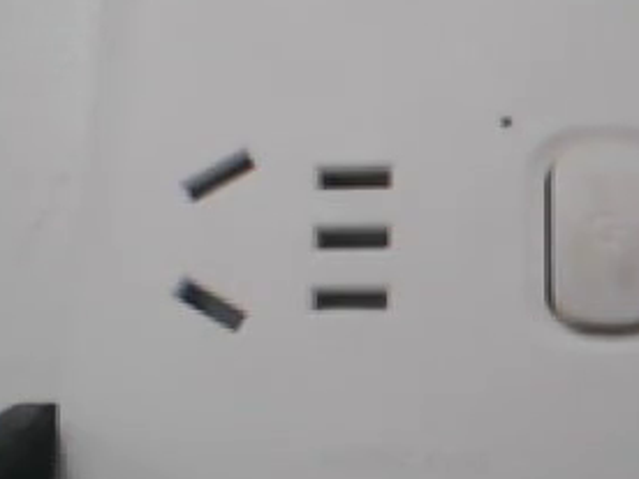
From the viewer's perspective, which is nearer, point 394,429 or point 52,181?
point 394,429

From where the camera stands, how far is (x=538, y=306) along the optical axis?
0.361 ft

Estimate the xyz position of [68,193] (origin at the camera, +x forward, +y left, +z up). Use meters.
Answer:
(0.157, 0.034, 0.006)

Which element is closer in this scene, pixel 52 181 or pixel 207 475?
pixel 207 475

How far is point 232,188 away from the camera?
119mm

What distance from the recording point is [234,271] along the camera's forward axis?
117 millimetres

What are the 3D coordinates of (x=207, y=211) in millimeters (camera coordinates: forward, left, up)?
(119, 12, 3)

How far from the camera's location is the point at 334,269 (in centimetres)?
11.5

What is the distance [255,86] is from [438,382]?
37 millimetres

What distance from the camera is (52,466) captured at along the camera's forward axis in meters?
0.116

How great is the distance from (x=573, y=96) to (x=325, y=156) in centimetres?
2.6

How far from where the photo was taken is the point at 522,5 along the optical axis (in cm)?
11.8

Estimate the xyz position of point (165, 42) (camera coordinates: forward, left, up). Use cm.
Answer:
(12.4, 1.6, 2.1)

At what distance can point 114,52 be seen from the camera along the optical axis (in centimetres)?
12.6

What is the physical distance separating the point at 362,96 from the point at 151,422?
0.039 m

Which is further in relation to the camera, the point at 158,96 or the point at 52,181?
the point at 52,181

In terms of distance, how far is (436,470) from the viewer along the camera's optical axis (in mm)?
108

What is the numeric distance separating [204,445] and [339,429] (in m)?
0.013

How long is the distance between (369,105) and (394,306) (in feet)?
0.071

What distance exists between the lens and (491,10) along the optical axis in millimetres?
119

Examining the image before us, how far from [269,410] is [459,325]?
0.80 inches
